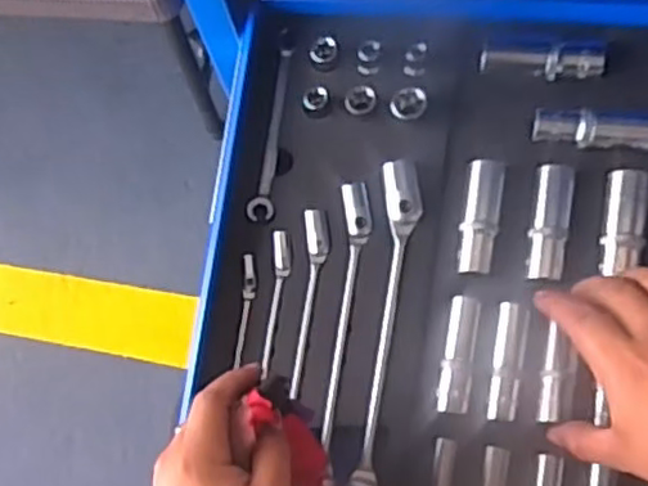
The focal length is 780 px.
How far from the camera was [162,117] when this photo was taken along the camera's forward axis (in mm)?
1203

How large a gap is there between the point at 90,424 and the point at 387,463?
709 mm

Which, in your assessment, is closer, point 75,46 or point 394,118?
point 394,118

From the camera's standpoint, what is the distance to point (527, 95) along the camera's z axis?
576 millimetres

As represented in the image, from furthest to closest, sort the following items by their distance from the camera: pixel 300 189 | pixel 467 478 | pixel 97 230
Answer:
pixel 97 230, pixel 300 189, pixel 467 478

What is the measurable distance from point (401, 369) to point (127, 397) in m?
0.683

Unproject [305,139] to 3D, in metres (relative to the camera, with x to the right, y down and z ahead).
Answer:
(-0.016, -0.073, 0.587)

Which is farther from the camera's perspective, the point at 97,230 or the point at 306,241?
the point at 97,230

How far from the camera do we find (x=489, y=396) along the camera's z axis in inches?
20.80

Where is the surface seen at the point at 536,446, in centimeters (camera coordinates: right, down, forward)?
(13.4, 13.1, 51.5)

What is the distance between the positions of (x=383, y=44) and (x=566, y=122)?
0.134 m

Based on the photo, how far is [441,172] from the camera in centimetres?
57.1

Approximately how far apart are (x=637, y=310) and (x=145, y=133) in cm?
88.4

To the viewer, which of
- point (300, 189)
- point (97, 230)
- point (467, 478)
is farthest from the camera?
point (97, 230)

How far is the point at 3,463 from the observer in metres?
1.110

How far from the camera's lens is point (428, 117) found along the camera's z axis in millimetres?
579

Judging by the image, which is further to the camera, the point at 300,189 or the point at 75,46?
the point at 75,46

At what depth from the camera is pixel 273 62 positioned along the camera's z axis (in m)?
0.606

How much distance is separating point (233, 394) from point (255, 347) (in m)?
0.099

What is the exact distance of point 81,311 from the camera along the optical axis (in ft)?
3.789

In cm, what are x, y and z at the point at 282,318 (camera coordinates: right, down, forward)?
(-3.0, 5.4, 55.3)

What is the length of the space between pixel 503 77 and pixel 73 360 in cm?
78.8

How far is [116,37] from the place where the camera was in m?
1.196
